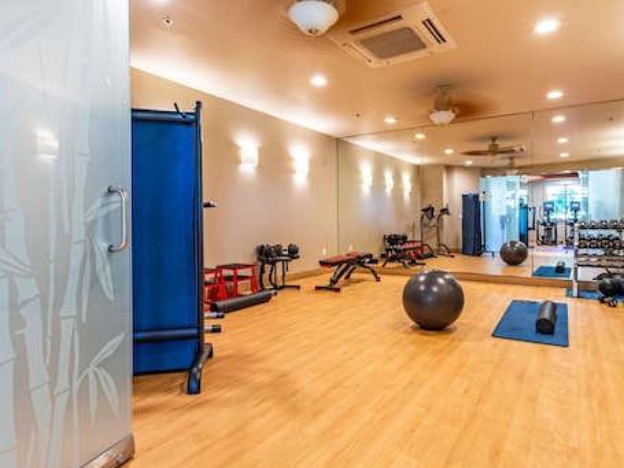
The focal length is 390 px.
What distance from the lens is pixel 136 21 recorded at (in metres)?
3.61

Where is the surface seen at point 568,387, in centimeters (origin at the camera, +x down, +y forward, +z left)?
(104, 253, -174)

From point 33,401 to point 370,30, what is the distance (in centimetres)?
342

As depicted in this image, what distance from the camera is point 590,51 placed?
3.94 metres

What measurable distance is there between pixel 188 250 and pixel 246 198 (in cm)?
340

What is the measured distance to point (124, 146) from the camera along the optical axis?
6.30ft

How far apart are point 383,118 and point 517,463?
608 centimetres

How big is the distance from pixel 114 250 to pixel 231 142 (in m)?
4.47

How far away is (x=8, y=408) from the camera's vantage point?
1.43 m

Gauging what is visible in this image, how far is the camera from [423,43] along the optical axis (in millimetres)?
3617

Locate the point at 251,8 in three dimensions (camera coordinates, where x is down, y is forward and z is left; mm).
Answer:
(-1918, 3334, 504)

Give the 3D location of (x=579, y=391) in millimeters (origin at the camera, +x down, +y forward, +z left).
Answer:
(1042, 2470, -1772)

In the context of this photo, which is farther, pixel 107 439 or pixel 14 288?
pixel 107 439

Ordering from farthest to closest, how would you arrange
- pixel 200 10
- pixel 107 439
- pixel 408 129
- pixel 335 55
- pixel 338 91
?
pixel 408 129, pixel 338 91, pixel 335 55, pixel 200 10, pixel 107 439

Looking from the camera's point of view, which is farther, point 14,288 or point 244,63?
point 244,63

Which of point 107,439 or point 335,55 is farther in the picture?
point 335,55

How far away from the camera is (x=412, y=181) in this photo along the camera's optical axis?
8.92m

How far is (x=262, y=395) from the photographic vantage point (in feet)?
8.50

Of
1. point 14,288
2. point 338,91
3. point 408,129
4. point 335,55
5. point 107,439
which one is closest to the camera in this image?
point 14,288

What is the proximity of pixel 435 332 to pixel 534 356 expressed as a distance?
94 centimetres

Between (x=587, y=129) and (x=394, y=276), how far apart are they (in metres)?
4.49

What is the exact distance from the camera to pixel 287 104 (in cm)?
615

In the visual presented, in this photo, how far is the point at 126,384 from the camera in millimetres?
1970
